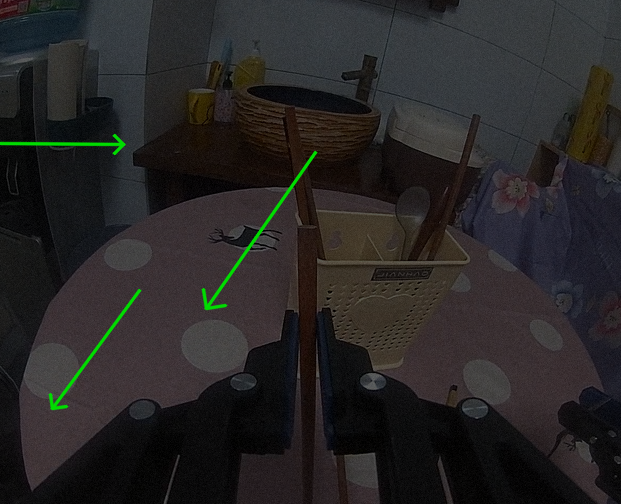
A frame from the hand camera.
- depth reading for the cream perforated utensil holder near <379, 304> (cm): 26
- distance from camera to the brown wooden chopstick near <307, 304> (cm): 11
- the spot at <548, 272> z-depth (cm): 72
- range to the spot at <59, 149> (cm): 53
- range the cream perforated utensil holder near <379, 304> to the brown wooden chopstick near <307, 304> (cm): 16
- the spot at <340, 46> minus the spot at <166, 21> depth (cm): 30
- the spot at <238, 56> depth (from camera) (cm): 95
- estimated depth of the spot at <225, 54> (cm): 92
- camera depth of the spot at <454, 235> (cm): 62
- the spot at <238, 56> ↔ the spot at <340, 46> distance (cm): 35
